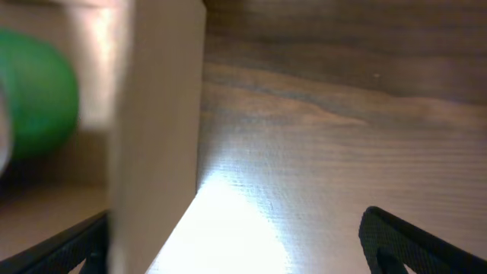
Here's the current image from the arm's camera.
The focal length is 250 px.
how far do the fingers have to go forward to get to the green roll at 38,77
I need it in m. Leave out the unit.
0.074
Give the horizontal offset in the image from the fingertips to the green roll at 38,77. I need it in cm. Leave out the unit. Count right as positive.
-12.1
